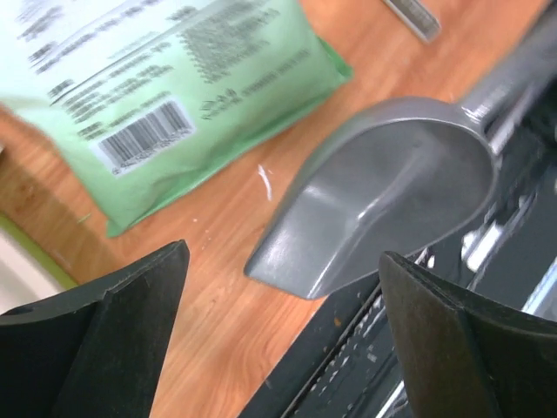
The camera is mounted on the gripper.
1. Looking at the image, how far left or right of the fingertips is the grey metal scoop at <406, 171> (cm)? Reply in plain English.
The sideways correction needed to align the end effector with the grey metal scoop at <406, 171> is 6.1 centimeters to the right.
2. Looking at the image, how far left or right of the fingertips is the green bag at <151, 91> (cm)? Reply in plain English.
The sideways correction needed to align the end effector with the green bag at <151, 91> is 9.6 centimeters to the left.
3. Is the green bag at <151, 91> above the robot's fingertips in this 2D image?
Yes.
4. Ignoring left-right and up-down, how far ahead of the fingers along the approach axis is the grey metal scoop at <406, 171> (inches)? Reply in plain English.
Along the gripper's pointing direction, the grey metal scoop at <406, 171> lies ahead of the fingertips by 1.7 inches.
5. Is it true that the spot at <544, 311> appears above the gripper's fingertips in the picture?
No.
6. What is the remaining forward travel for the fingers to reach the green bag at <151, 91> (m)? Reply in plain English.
Only counting the approach direction, the green bag at <151, 91> is forward of the fingertip plane by 0.134 meters.
